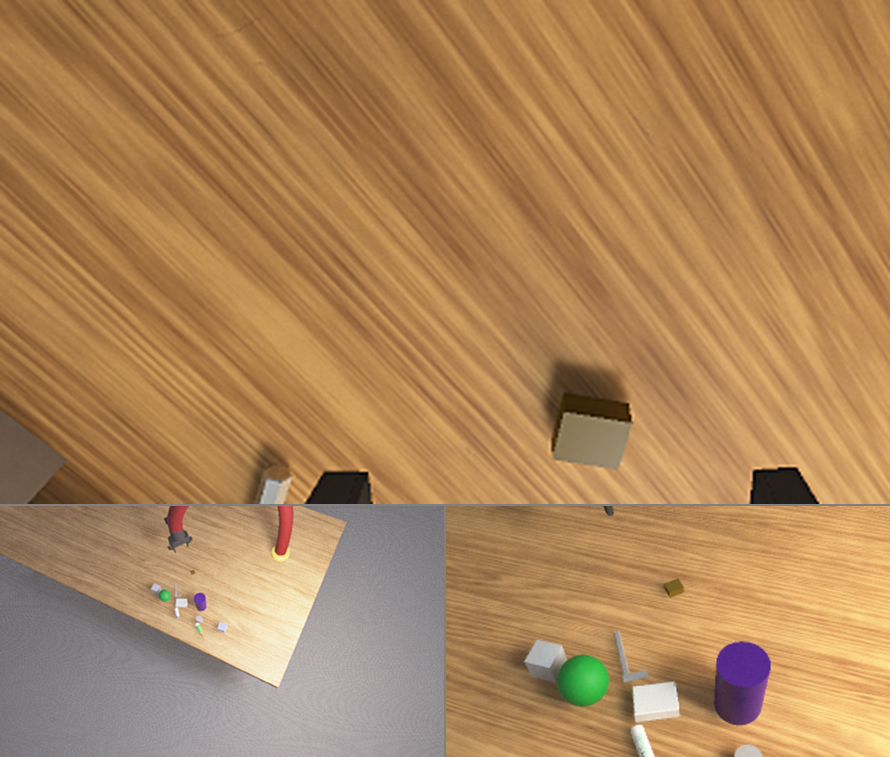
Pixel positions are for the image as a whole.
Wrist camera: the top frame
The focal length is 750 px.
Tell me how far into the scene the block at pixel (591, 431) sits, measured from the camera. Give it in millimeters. 222 mm
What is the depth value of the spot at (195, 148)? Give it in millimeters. 214 mm
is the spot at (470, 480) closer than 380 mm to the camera Yes
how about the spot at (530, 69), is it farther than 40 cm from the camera No
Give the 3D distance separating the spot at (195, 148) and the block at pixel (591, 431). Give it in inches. 5.4 in
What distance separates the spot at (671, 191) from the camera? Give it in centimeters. 20.0 cm
